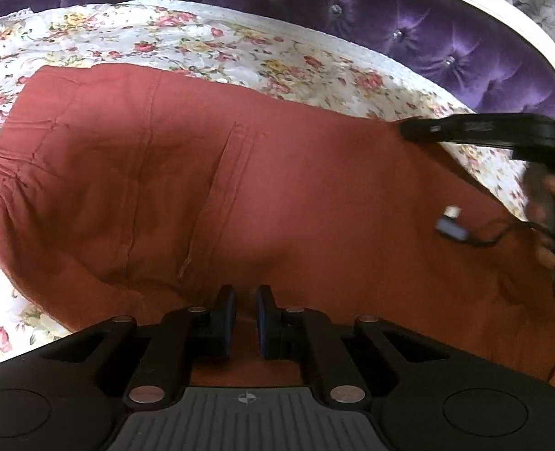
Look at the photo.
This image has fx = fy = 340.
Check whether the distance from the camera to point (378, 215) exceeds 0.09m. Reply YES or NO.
YES
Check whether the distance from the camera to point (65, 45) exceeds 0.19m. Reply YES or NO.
YES
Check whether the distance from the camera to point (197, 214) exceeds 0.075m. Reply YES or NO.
YES
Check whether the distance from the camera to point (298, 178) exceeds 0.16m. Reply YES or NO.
YES
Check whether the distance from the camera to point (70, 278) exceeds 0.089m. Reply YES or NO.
YES
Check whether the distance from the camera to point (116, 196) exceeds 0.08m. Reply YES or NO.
YES
